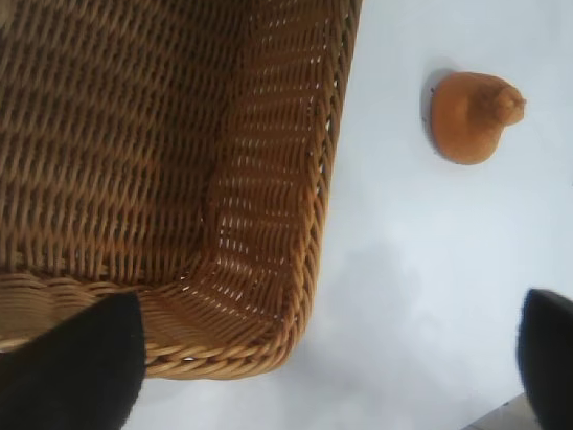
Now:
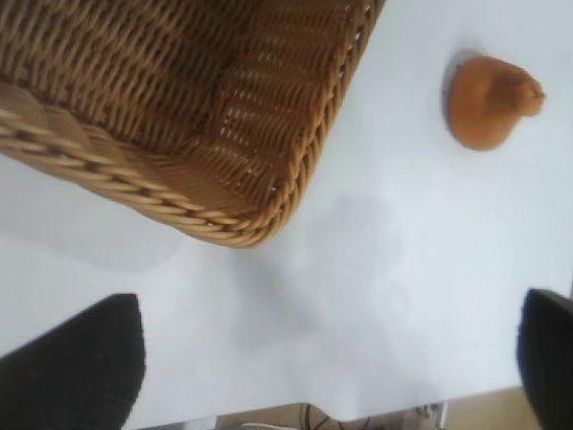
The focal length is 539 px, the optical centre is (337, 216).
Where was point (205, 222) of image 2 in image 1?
[227, 363]
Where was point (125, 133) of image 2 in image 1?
[129, 276]
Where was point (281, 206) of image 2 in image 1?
[295, 315]
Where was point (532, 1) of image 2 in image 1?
[490, 0]
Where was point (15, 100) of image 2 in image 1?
[18, 300]
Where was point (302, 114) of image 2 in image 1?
[294, 217]
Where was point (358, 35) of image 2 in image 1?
[328, 124]
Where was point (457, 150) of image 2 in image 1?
[450, 169]
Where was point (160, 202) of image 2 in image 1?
[180, 362]
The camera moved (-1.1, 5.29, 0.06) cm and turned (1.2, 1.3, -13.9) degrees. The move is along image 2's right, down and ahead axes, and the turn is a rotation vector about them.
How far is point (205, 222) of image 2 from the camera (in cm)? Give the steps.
Same point in image 1: (227, 363)
Lens distortion: small
Without the rotation = (227, 363) rotated by (-1.2, -1.3, 13.9) degrees = (180, 343)
Shift in y = 343 − 222 = 121 px
Pixels from centre = 343 − 216 = 127 px
Depth = (focal length × move down − pixels from centre × move ahead) ÷ shift = (539 × 5.29 − 127 × 0.06) ÷ 121 = (2851.31 − 7.62) ÷ 121 = 2843.69 ÷ 121 = 23.5 cm
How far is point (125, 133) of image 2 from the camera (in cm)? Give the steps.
Same point in image 1: (129, 276)
Lens distortion: small
Without the rotation = (129, 276) rotated by (-1.2, -1.3, 13.9) degrees = (105, 234)
Shift in y = 234 − 133 = 101 px
Pixels from centre = 234 − 216 = 18 px
Depth = (focal length × move down − pixels from centre × move ahead) ÷ shift = (539 × 5.29 − 18 × 0.06) ÷ 101 = (2851.31 − 1.08) ÷ 101 = 2850.23 ÷ 101 = 28.2 cm
